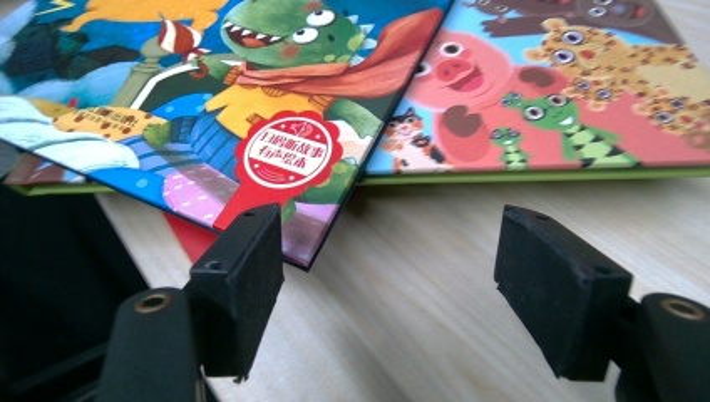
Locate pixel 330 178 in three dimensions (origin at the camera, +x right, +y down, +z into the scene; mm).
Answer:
(-8, -8, 123)

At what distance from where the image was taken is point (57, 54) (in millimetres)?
163

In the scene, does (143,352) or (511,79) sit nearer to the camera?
(143,352)

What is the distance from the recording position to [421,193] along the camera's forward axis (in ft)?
0.50

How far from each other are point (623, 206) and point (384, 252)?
0.09m

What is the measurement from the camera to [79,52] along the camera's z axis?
6.42 inches

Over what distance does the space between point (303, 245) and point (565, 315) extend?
61 mm

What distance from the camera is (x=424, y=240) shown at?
0.14m

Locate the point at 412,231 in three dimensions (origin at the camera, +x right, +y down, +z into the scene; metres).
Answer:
(0.023, 0.012, 0.144)

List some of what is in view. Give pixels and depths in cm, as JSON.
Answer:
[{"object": "blue book", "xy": [252, 82], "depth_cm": 14.7}, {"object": "red book", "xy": [568, 101], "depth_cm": 13.2}]

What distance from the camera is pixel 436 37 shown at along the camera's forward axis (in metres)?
0.16

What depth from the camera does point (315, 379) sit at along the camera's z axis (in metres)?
0.12

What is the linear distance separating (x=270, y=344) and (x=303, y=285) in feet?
0.08

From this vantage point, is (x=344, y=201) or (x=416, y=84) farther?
(x=416, y=84)

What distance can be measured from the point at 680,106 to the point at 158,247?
0.675ft

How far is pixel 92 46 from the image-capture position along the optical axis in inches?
6.48

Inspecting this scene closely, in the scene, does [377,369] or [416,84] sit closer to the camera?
[377,369]

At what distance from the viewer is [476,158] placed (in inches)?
4.86
